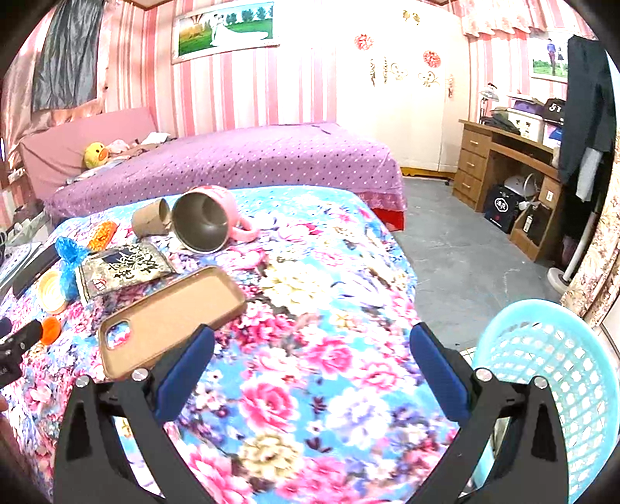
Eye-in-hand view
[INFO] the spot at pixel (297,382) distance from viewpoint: 14 cm.
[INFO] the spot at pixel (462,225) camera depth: 143 cm.
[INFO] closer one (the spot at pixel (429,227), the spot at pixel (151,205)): The spot at pixel (151,205).
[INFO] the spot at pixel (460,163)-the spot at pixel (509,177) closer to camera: The spot at pixel (509,177).
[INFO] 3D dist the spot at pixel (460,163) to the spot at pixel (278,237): 218 cm.
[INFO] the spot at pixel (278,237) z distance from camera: 29 cm.
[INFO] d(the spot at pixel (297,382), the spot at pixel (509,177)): 221 cm.
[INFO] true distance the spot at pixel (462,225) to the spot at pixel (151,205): 173 cm.
